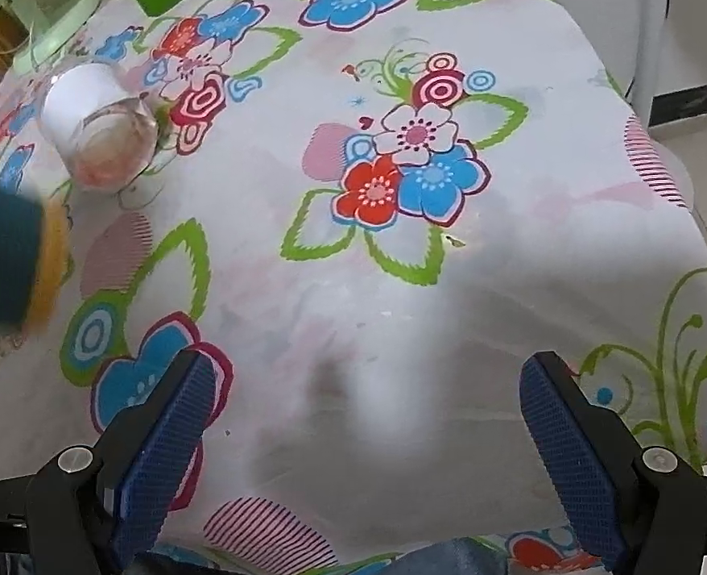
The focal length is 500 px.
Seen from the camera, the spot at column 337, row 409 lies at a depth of 17.8 cm.
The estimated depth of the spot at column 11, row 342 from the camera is 27.0 cm.
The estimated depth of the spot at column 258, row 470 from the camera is 17.6 cm.
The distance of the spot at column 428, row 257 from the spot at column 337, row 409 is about 6.8 cm.
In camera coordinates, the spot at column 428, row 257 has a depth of 19.3 cm.
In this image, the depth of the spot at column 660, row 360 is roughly 14.2 cm.
